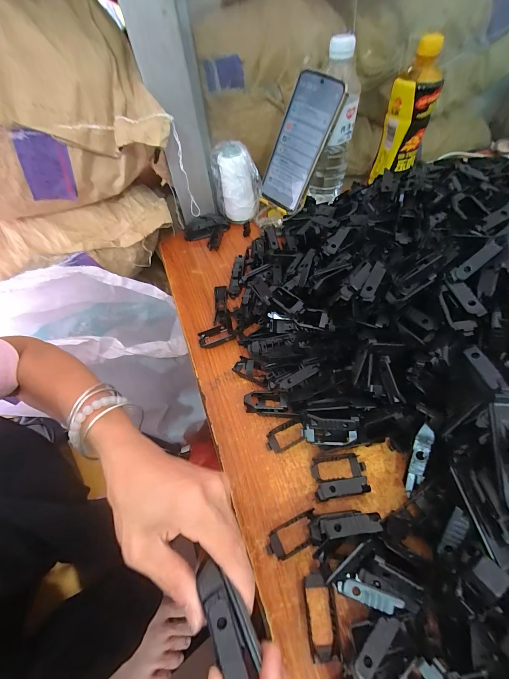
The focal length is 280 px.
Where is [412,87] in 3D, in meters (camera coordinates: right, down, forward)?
(0.228, -0.365, 0.403)

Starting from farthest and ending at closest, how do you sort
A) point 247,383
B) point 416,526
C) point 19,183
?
point 19,183
point 247,383
point 416,526

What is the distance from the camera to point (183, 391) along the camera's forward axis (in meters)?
0.820

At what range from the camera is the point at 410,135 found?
45.3 cm

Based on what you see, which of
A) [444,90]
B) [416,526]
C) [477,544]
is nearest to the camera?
[477,544]

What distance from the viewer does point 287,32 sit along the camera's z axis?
450 millimetres

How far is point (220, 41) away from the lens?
442mm

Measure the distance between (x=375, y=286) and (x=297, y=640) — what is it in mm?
291

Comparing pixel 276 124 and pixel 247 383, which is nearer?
pixel 247 383

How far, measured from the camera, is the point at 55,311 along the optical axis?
47.8 cm

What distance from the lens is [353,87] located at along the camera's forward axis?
0.401 m

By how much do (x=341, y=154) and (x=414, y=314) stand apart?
336 millimetres

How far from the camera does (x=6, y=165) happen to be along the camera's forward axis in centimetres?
34.8

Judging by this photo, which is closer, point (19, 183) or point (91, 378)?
point (91, 378)

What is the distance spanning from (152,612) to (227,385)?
0.886 feet

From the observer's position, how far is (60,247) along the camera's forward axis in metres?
0.466

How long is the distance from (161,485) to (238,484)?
0.108 m

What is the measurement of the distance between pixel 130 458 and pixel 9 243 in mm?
466

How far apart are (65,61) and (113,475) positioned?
458 mm

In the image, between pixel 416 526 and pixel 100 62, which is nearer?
pixel 416 526

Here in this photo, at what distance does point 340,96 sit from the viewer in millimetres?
362

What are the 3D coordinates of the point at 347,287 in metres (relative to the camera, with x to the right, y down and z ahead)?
(0.091, -0.051, 0.272)

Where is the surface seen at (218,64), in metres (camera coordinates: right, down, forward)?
(-0.051, -0.388, 0.394)
